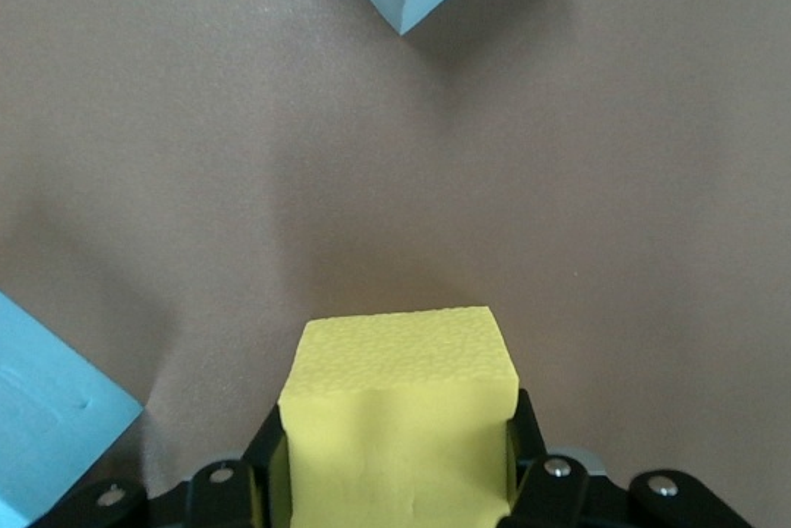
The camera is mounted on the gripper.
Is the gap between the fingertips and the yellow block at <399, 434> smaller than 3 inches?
yes
